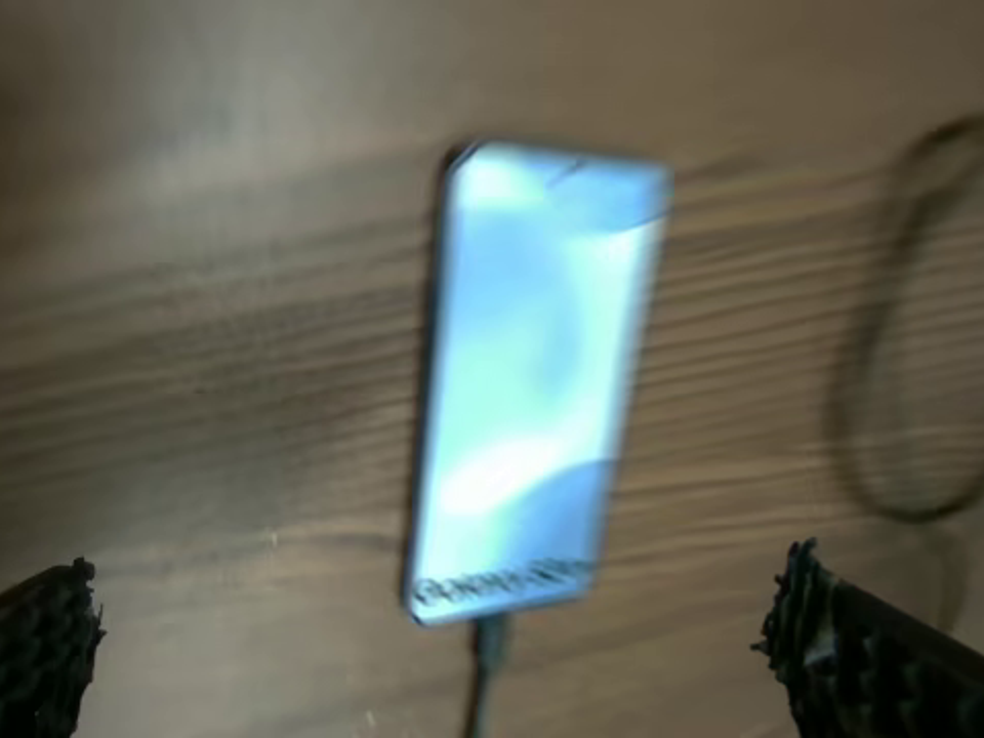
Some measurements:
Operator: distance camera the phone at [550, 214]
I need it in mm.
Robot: 198 mm
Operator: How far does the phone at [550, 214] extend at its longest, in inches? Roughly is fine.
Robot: 6 in
